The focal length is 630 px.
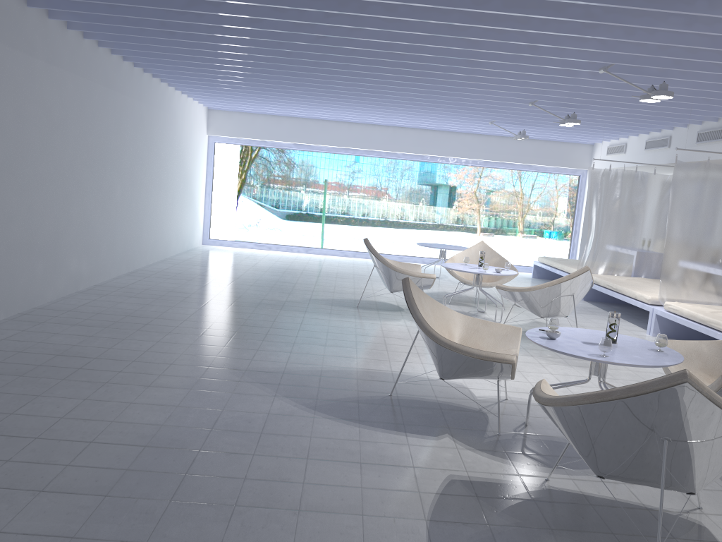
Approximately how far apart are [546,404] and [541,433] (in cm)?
110

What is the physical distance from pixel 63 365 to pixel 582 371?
148 inches

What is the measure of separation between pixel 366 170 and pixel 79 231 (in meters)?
7.69

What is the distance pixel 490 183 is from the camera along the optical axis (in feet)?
43.3

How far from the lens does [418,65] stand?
6041mm

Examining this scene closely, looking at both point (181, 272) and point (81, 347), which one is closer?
point (81, 347)

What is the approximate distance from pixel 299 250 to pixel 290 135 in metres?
2.09

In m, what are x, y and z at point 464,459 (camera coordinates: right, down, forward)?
(0.51, 0.92, 3.07)

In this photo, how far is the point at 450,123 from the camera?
10.2m

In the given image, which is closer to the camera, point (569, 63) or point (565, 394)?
point (565, 394)

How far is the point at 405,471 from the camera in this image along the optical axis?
113 inches

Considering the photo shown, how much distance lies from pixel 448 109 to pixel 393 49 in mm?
3649

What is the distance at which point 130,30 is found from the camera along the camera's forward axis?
562cm

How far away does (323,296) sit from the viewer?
286 inches

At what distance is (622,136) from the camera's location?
9967 mm

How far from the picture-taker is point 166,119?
8.76m

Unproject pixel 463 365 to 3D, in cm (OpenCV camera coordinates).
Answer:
(56, 52, 342)

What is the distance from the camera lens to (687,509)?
2.75 meters

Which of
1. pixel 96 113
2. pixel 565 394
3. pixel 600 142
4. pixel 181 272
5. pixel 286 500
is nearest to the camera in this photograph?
pixel 286 500

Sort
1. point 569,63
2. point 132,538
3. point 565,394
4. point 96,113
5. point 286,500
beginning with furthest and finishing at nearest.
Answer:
point 96,113
point 569,63
point 565,394
point 286,500
point 132,538

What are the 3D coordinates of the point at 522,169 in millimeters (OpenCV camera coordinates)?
(2985, -1875, 11585)

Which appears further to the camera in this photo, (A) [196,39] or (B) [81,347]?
(A) [196,39]

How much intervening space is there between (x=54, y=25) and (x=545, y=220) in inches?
408
